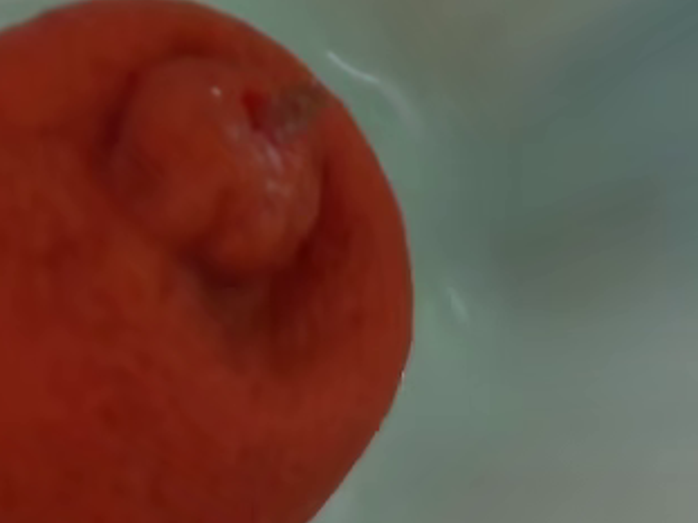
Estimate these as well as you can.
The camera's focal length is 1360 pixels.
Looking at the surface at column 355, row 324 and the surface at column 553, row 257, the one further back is the surface at column 553, row 257.
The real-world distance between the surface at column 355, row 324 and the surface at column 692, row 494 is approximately 67 mm.
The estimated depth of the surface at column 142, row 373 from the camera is 166 mm.
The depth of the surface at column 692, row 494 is 223 mm.
